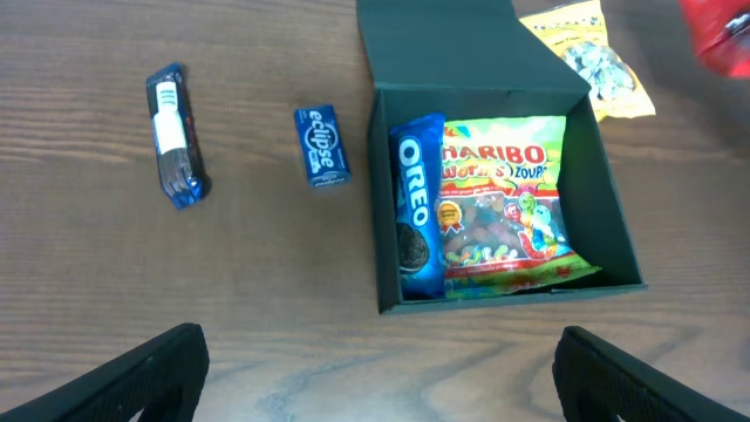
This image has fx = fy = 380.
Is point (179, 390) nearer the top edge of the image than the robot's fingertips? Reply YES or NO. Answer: NO.
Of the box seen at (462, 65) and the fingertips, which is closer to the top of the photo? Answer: The box seen at (462, 65).
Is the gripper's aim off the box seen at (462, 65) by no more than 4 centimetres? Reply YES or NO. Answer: NO.
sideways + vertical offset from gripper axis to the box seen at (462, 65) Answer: 8.0 centimetres to the right, 3.8 centimetres up.
